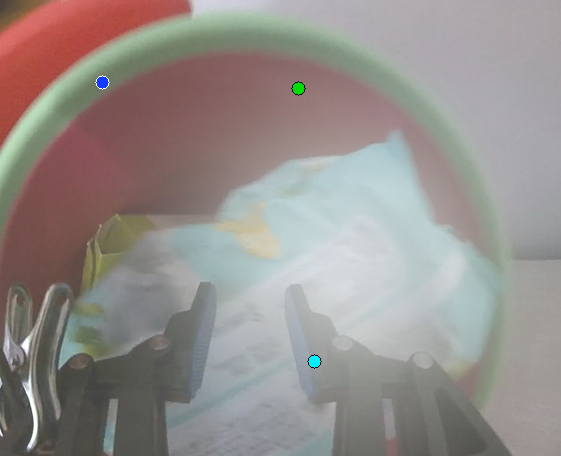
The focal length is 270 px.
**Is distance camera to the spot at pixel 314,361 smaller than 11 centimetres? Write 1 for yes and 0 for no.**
1

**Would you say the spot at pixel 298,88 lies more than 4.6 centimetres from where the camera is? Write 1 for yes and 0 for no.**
1

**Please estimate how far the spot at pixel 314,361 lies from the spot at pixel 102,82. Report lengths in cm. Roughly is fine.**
roughly 11 centimetres

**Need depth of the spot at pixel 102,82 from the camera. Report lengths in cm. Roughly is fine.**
roughly 7 centimetres

